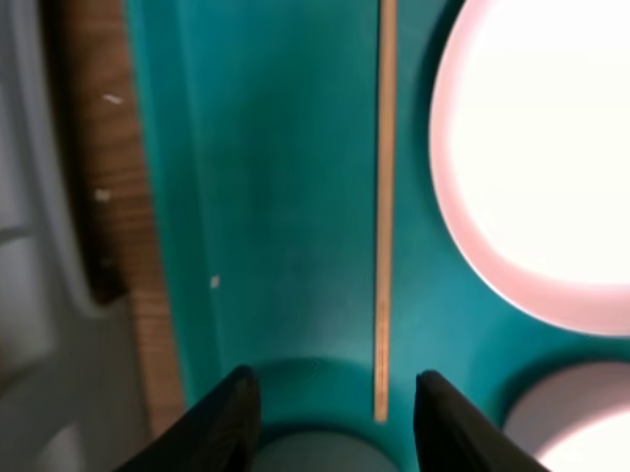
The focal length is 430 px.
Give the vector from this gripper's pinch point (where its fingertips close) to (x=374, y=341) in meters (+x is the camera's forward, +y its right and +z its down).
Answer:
(0.123, 0.026, 0.020)

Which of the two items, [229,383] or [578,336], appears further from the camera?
[578,336]

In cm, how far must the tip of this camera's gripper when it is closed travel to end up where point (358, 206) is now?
11.2

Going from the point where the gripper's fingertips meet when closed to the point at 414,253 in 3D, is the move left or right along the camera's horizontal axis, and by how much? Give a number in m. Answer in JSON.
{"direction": "right", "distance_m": 0.043}

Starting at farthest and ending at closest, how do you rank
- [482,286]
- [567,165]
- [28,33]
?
[482,286] → [567,165] → [28,33]

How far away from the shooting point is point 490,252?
0.611 feet

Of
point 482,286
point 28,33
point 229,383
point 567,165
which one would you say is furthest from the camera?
point 482,286

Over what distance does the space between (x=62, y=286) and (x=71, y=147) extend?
65 mm

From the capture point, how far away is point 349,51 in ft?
0.568

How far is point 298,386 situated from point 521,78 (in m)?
0.185

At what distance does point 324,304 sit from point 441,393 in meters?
0.138

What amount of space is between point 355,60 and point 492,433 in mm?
151

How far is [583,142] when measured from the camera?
0.173 metres

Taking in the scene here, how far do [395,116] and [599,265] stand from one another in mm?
118

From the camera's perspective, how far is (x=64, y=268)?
178 millimetres

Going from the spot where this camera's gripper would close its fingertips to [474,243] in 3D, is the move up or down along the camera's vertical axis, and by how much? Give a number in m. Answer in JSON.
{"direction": "up", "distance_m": 0.031}

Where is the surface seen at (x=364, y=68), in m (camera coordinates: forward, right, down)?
(0.175, 0.021, -0.069)

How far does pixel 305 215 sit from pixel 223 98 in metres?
0.062

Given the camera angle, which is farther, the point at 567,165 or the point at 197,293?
the point at 197,293

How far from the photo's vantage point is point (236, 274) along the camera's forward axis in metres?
0.213

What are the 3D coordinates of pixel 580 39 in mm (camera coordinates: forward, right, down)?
(159, 104, -77)

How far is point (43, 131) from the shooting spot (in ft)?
0.532

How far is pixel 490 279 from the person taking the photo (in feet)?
0.594

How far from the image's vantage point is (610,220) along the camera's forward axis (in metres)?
0.183

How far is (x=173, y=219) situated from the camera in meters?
0.198

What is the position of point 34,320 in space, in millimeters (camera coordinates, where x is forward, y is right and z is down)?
(164, -105, 32)

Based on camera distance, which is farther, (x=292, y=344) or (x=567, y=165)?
(x=292, y=344)
